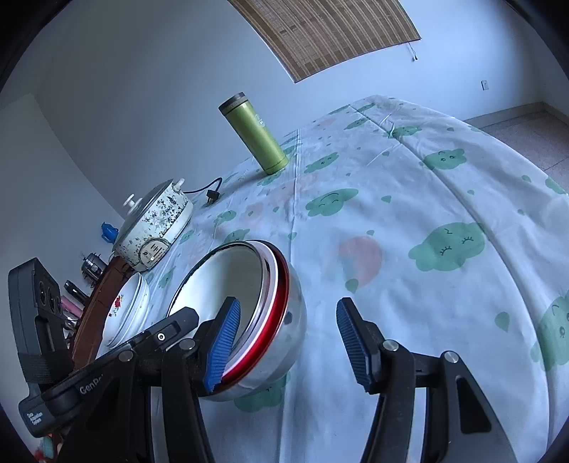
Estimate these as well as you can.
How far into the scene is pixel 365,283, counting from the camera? Looks like 0.163 m.
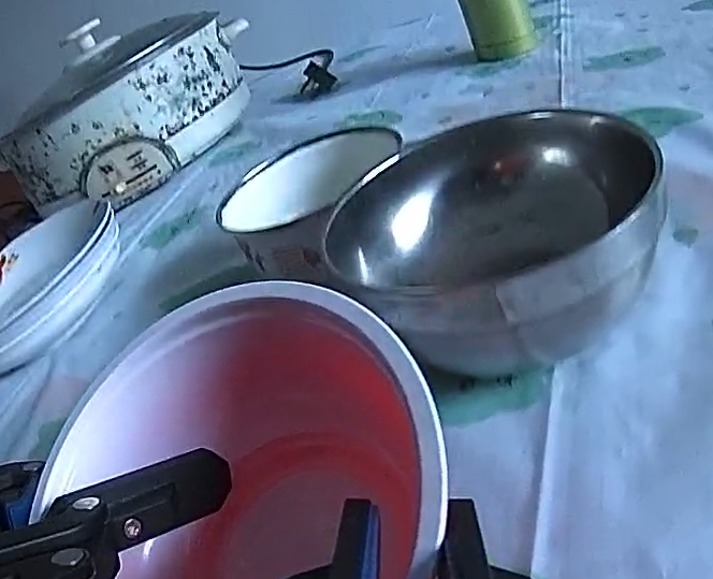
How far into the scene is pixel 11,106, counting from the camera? Looks like 2.427 m.
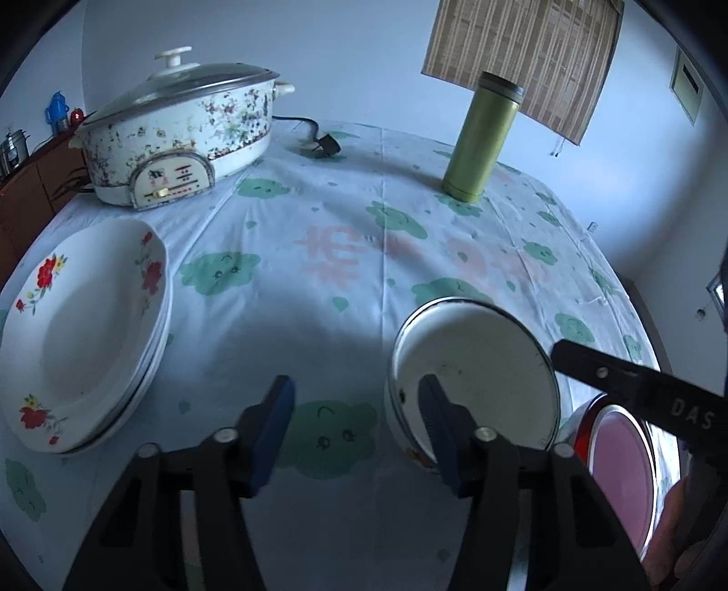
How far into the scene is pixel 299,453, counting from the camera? Looks like 0.132 m.
